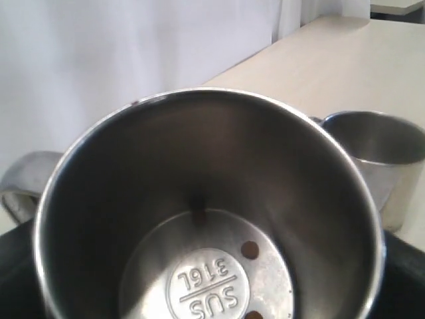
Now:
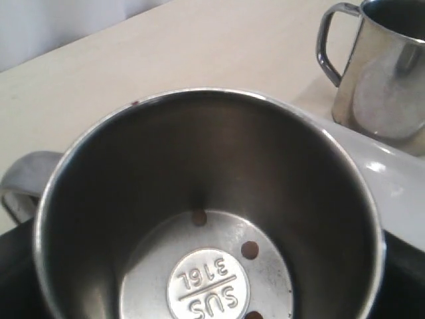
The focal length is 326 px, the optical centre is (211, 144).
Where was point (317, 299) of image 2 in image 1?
on the gripper
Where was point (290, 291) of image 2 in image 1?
on the gripper
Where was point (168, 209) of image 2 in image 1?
on the gripper
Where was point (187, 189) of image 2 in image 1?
moved
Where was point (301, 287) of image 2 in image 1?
on the gripper
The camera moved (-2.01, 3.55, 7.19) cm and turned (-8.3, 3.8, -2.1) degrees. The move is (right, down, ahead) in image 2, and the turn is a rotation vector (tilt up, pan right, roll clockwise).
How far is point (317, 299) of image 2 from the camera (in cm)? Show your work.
Same point in image 1: it moves with the camera, so can't triangulate
Depth by eye: about 5.6 cm
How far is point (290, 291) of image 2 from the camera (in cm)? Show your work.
Same point in image 1: it moves with the camera, so can't triangulate
Depth by eye: about 5.9 cm
